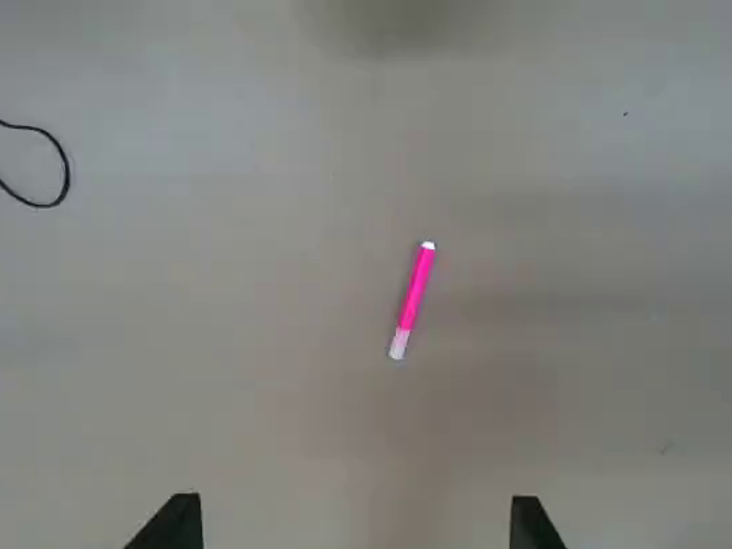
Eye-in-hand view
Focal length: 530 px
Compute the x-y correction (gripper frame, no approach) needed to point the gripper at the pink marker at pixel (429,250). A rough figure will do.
Right 4 centimeters, up 9 centimeters.
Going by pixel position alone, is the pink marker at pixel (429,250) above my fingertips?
Yes.
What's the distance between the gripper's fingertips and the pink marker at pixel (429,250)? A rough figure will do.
Roughly 42 centimeters.
